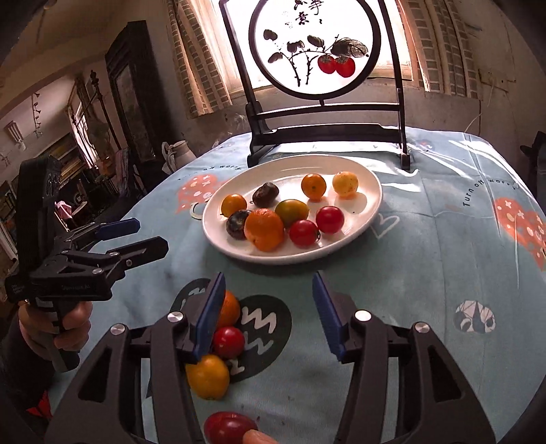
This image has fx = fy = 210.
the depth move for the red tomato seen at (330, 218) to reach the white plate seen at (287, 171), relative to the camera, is farther
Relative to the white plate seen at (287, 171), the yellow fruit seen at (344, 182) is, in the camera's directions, 2.7 inches to the right, 1.5 inches down and 4.3 inches back.
